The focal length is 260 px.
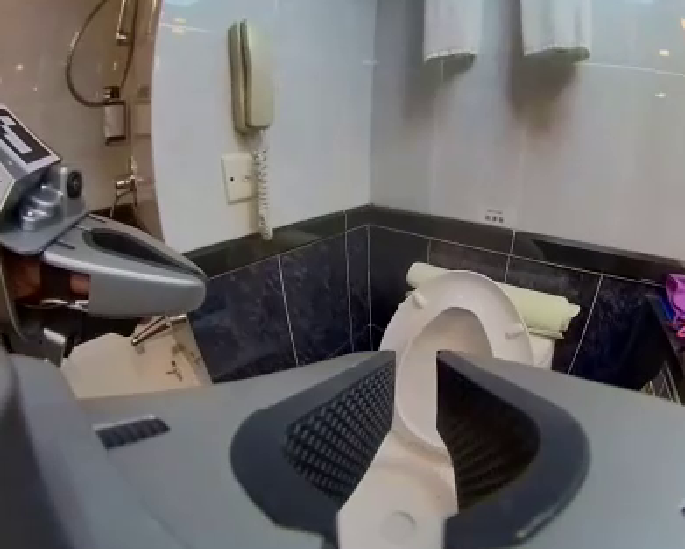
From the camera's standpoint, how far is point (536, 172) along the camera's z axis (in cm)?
44.9

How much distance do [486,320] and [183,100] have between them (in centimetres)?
68.6

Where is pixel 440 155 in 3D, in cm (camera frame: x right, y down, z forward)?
(24.5, -30.7, 60.2)

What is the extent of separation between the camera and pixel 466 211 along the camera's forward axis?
1.999 feet

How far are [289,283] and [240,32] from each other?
56.2cm

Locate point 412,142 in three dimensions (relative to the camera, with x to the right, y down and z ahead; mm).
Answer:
(180, -359, 646)

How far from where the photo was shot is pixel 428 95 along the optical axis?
56.1cm

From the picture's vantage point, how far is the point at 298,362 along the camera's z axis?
81.4 cm

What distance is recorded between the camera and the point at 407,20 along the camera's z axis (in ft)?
1.666

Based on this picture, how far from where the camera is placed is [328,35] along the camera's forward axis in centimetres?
51.4

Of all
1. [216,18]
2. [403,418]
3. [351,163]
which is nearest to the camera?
[216,18]

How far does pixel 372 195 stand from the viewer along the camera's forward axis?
0.814 metres

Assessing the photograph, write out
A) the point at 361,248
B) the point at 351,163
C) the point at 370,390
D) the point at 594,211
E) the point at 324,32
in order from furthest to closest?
the point at 361,248, the point at 351,163, the point at 324,32, the point at 594,211, the point at 370,390

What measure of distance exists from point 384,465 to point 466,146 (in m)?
0.805

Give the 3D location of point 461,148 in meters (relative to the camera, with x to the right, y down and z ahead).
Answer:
(0.285, -0.310, 0.554)

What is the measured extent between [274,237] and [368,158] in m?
0.383

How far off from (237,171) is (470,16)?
0.589 metres

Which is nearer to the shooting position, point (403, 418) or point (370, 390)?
point (370, 390)

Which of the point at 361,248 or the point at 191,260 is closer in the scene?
the point at 191,260

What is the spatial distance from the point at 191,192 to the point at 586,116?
2.639ft

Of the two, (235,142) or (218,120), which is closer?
(218,120)

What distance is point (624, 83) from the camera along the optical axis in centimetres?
23.7

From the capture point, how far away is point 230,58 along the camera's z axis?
409 mm
